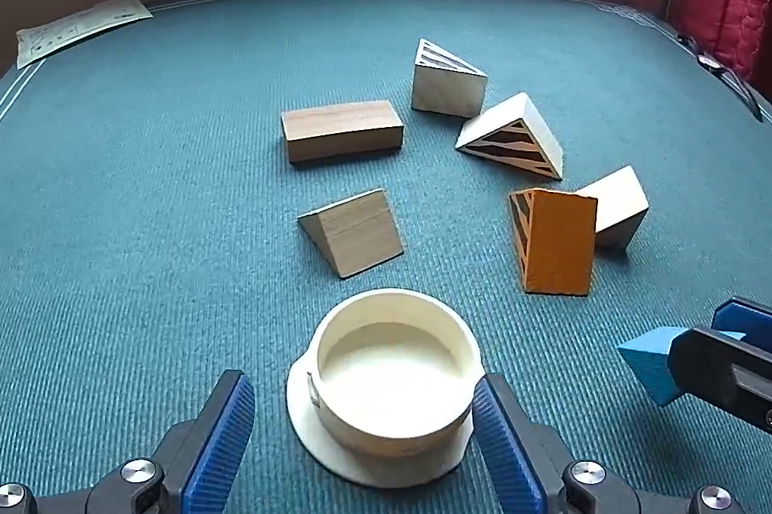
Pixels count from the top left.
From the camera's viewpoint, on which side of the orange block near (556, 242) is the cream cup not located: left or right? right
If the column index for the orange block near (556, 242) were accidentally copied from the brown wedge, would it be too small or too large, with columns numbered left to right? too small
